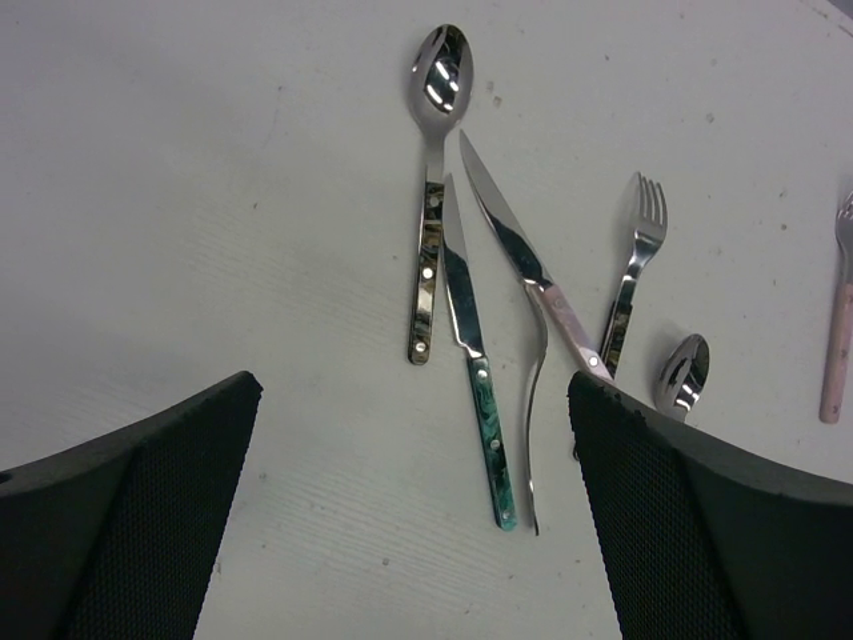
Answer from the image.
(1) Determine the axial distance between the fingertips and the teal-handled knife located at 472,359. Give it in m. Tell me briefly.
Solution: About 0.127 meters.
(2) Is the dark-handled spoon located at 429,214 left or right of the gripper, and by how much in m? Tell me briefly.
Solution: Probably 0.006 meters right.
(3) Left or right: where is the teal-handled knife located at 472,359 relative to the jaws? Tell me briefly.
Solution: From what I can see, right.
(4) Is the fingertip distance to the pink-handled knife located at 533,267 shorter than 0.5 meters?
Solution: yes
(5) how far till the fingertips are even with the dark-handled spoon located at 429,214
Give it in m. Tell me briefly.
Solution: Something like 0.189 meters.
